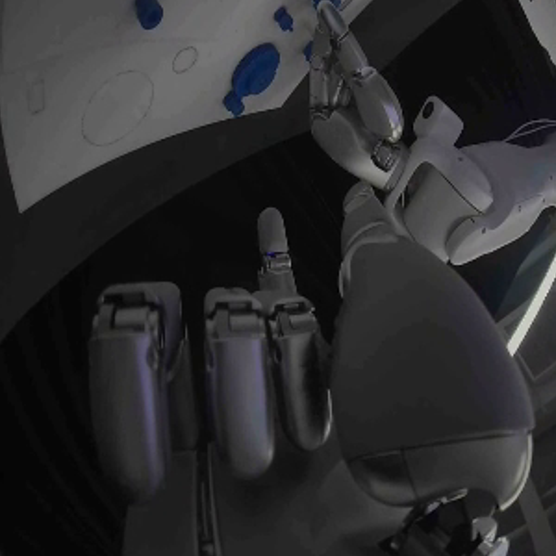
1. please estimate depth for point (282,37)
23.1 cm.
2. please estimate depth for point (158,115)
20.7 cm.
3. please estimate depth for point (189,165)
35.1 cm.
